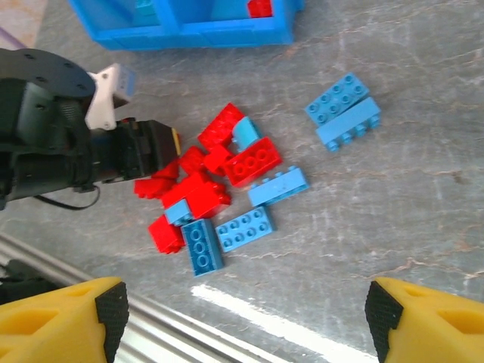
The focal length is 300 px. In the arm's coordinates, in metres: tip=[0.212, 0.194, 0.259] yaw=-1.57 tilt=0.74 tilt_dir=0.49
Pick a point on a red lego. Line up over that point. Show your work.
Red lego: pixel (261, 156)
Spot straight below the gripper: (337, 249)
Offset right in the image: about -0.077 m
Offset up in the image: about 0.106 m
Image right, in the arm's axes = (cos(yaw), sin(yaw)) = (cos(-1.57), sin(-1.57)) = (0.001, -1.000)
Image up, in the arm's axes = (-sin(yaw), cos(yaw)) = (1.000, 0.001)
Move = offset right * image right + offset up * image up = -0.077 * (0.001, -1.000) + 0.106 * (1.000, 0.001) = (0.106, 0.077) m
Goal = tip + move = (0.212, 0.194) + (0.106, 0.077) = (0.318, 0.271) m
Length of the move = sqrt(0.106^2 + 0.077^2) = 0.131 m
Lined up already (within 0.02 m)? 0.131 >= 0.02, so no
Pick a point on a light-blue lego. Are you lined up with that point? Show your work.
Light-blue lego: pixel (361, 117)
Spot straight below the gripper: (337, 249)
Offset right in the image: about 0.036 m
Offset up in the image: about 0.132 m
Image right, in the arm's axes = (cos(yaw), sin(yaw)) = (cos(-1.57), sin(-1.57)) = (0.001, -1.000)
Image up, in the arm's axes = (-sin(yaw), cos(yaw)) = (1.000, 0.001)
Move = offset right * image right + offset up * image up = 0.036 * (0.001, -1.000) + 0.132 * (1.000, 0.001) = (0.132, -0.036) m
Goal = tip + move = (0.212, 0.194) + (0.132, -0.036) = (0.344, 0.158) m
Length of the move = sqrt(0.132^2 + (-0.036)^2) = 0.137 m
Lined up (within 0.02 m)? 0.137 >= 0.02, so no
